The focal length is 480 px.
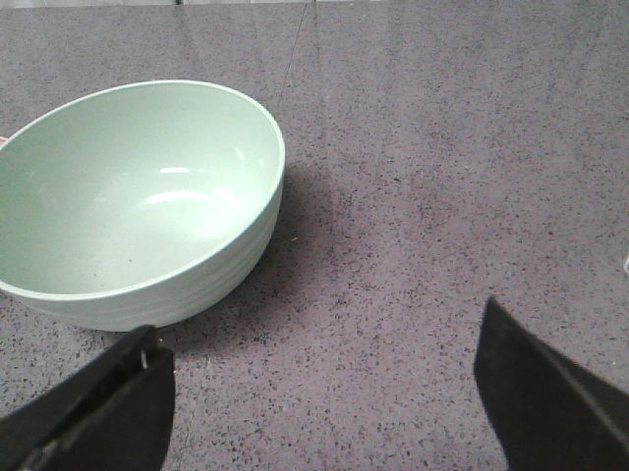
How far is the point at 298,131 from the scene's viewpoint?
474mm

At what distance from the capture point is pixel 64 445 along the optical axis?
7.1 cm

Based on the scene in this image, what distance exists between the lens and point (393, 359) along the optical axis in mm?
306

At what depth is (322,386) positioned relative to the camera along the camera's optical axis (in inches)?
11.71

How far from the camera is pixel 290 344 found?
12.52 inches

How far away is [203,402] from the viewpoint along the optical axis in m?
0.30

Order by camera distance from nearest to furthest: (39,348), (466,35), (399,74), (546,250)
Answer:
1. (39,348)
2. (546,250)
3. (399,74)
4. (466,35)

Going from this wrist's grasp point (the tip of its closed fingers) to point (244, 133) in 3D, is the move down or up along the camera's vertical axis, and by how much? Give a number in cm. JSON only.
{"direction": "up", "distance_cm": 9.9}

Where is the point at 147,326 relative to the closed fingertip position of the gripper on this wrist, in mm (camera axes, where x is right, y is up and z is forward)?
(-41, 8, -4)

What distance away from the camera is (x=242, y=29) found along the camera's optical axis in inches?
24.78

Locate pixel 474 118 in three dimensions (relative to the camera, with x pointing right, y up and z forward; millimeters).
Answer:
(156, 102, 467)

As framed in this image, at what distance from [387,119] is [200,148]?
191 mm

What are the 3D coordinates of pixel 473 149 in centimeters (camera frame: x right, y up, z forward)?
(14.5, 6.7, 43.7)

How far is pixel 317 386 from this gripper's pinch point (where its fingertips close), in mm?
193

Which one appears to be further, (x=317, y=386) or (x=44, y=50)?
(x=44, y=50)

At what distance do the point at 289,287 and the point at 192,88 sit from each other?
0.17 metres

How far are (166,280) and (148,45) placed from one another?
0.47m

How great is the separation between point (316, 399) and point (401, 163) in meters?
0.23

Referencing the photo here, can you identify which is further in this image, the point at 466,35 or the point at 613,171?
the point at 466,35

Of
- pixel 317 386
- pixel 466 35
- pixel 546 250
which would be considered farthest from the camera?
pixel 466 35

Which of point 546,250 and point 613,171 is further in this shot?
point 613,171

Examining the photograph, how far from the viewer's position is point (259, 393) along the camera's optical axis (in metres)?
0.30

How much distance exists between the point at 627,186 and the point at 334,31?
14.81 inches

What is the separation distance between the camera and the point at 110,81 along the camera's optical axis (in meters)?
0.56

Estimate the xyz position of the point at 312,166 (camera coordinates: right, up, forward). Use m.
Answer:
(0.001, 0.052, 0.437)

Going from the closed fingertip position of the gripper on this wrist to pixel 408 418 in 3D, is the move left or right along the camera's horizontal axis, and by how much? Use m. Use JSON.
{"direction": "right", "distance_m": 0.053}

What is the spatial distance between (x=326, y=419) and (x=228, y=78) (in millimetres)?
399
